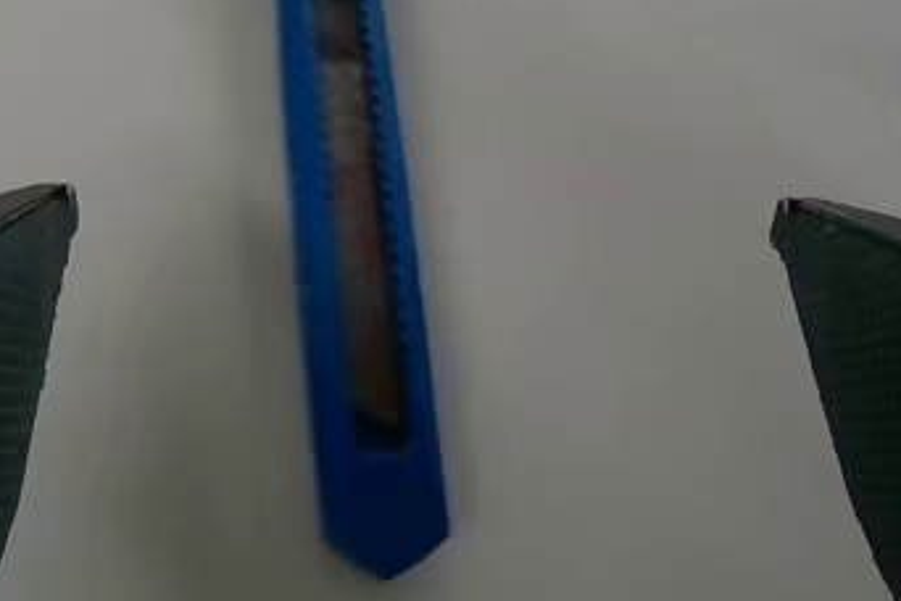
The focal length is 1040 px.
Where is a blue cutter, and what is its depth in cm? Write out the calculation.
Position in the image: (359, 275)
Edges: (292, 185), (404, 173)
Size in pixels = √((404 − 292)² + (185 − 173)²) = 113 px
Physical size ≈ 1.4 cm
Depth = focal length × physical size / size in pixels = 1040 × 1.4 / 113 = 12.9 cm
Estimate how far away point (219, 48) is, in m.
0.136
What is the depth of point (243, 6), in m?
0.140
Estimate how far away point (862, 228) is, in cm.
8.6
